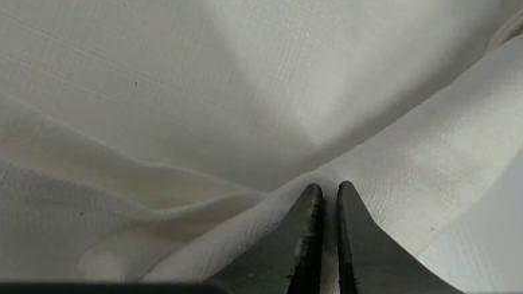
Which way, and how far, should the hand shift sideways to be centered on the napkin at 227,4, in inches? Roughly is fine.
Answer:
left: 1 inch
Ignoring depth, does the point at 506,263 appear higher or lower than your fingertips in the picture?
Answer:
lower
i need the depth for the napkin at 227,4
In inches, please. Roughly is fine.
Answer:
6 inches
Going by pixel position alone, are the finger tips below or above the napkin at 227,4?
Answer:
below
